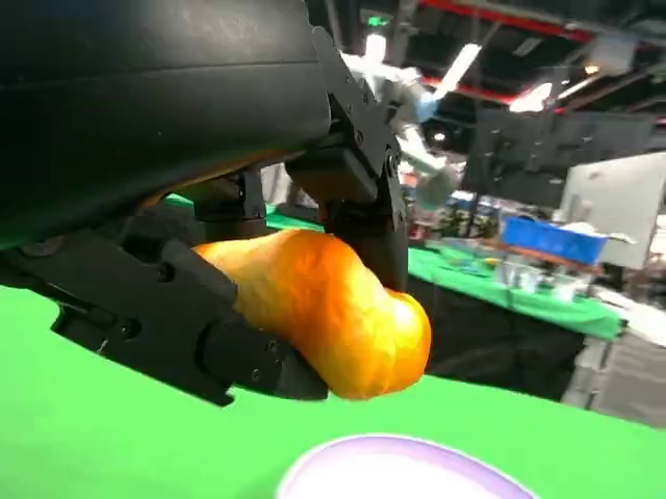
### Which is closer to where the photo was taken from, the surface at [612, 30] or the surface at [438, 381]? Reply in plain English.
The surface at [438, 381] is closer to the camera.

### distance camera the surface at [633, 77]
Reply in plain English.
Its depth is about 4.78 metres.

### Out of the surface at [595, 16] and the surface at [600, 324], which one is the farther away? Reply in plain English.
The surface at [595, 16] is farther.

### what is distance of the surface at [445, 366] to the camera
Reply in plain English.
Around 0.97 metres.

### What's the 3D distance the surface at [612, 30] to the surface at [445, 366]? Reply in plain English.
Roughly 4.63 metres.

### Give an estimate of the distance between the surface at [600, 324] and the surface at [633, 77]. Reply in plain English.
That's roughly 5.30 metres.

